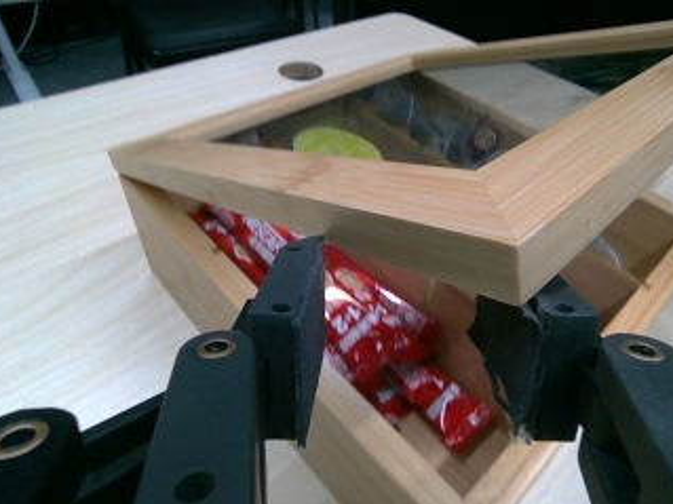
the surface at <650, 119> observed depth (inches)	4.2
the surface at <72, 287> observed depth (inches)	11.1
the surface at <374, 351> observed depth (inches)	7.6
